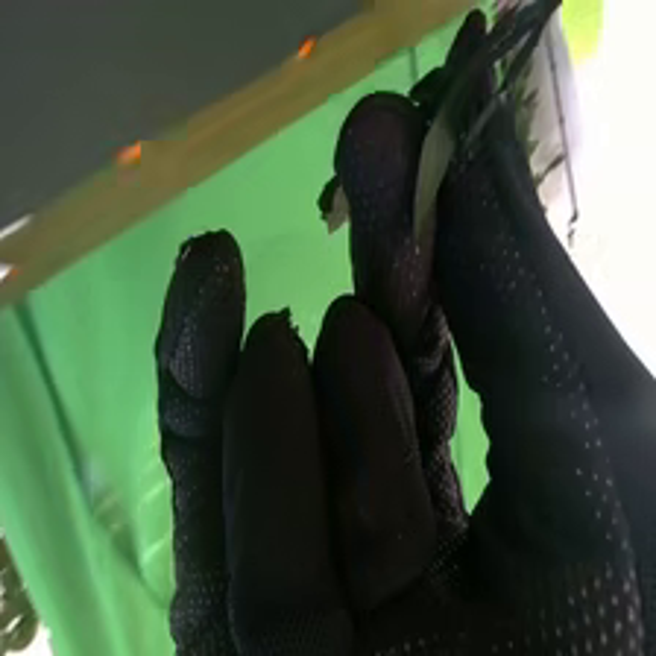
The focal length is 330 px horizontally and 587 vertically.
From this vantage point, how far off is the surface at x=124, y=206? Answer: 13.0 inches
From this vantage point, how far off is the surface at x=112, y=92? Answer: 8.3 inches
From this vantage point, how far off is the surface at x=616, y=27? Answer: 95.1 inches
From this vantage point, how far off is the surface at x=124, y=256? Answer: 16.2 inches
From this vantage point, how far off is the surface at x=598, y=36? Answer: 94.9 inches
